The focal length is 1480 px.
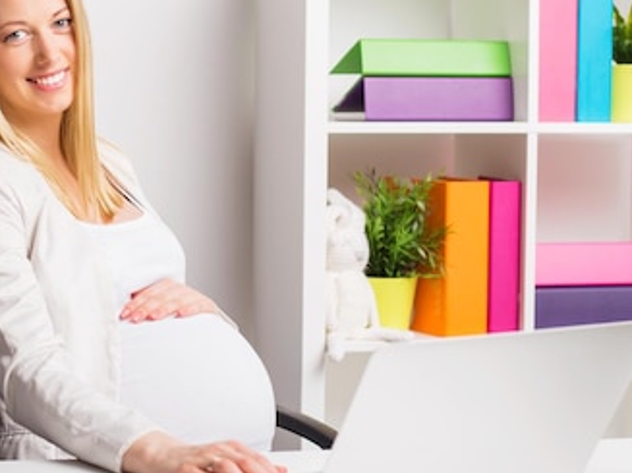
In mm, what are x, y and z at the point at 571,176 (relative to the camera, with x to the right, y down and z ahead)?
(551, -130, 3258)

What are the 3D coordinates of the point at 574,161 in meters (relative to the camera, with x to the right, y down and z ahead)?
(0.56, -0.16, 3.26)

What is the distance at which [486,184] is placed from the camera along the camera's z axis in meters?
2.84

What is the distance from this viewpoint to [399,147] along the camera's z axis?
312 centimetres

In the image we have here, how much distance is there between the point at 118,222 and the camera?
7.22 ft

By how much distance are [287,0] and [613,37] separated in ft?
2.25

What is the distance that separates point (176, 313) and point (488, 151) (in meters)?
1.08

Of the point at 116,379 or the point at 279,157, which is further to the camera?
the point at 279,157

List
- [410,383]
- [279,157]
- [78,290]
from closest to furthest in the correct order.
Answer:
1. [410,383]
2. [78,290]
3. [279,157]

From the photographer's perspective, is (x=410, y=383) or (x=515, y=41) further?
(x=515, y=41)

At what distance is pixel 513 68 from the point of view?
9.45 ft

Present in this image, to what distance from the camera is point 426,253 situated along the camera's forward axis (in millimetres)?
2887

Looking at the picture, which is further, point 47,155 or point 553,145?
point 553,145

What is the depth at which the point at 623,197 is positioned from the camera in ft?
10.8

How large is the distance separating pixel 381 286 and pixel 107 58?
0.71 m

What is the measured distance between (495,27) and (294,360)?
30.4 inches

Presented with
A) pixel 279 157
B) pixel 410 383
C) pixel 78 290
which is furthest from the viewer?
pixel 279 157

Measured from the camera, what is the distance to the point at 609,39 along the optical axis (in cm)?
291

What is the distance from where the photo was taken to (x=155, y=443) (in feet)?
4.99

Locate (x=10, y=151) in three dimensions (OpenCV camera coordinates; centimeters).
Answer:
(-43, -12, 205)

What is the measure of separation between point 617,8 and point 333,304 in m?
0.96

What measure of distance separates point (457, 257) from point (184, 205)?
0.57 metres

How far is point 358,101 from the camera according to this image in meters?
2.85
